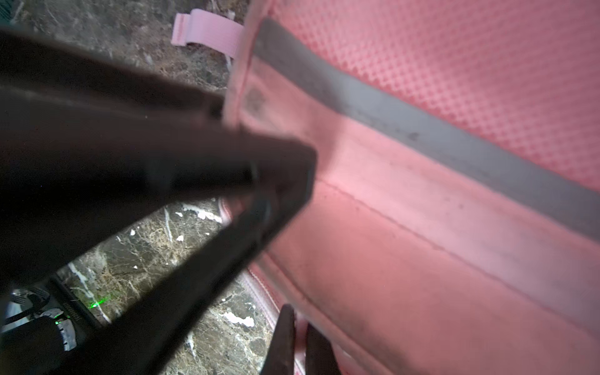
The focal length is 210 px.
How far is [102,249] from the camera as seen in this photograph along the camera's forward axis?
0.254 meters

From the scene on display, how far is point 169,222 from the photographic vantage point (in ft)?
0.709

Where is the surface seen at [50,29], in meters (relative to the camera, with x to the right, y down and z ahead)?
(-0.306, -0.193, 0.261)

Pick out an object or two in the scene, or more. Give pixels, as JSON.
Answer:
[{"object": "grey reflective strip", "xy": [422, 130]}]

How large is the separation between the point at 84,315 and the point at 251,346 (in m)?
0.248

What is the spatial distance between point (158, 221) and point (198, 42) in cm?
16.8

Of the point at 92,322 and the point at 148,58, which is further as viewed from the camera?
the point at 92,322

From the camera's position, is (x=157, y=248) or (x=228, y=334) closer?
(x=228, y=334)

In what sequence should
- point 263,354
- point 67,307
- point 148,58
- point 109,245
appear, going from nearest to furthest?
point 263,354 < point 148,58 < point 109,245 < point 67,307

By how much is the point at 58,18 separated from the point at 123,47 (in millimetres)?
122

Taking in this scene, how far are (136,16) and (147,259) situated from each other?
23.7cm

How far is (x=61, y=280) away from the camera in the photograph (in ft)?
0.942

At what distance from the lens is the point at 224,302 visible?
199 millimetres

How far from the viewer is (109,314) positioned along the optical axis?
0.847 ft

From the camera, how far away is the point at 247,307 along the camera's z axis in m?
0.191

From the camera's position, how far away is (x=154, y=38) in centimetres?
20.8

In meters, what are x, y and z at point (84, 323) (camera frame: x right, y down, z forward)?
(-0.275, 0.155, 0.269)

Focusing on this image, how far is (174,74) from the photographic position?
0.203 m
